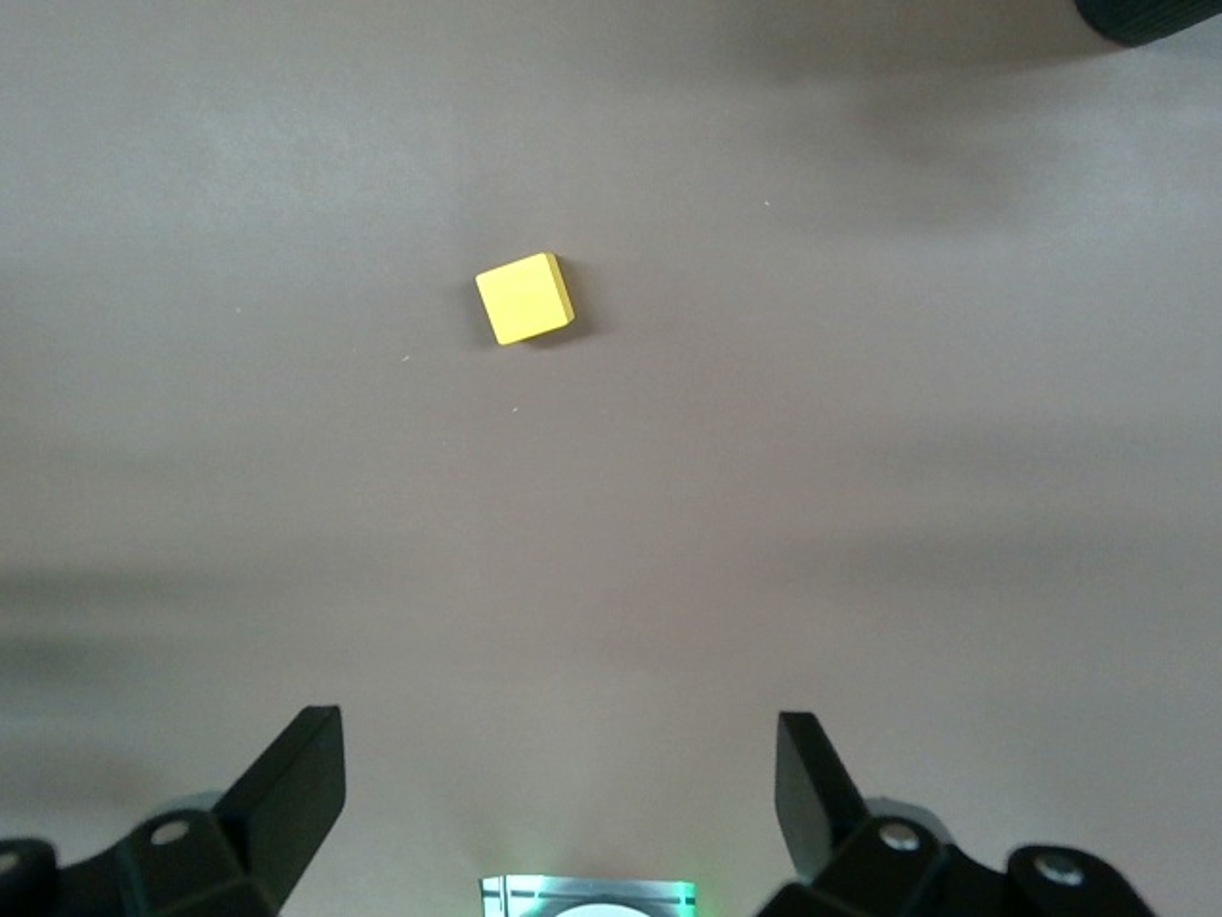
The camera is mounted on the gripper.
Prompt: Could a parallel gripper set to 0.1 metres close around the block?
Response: Yes

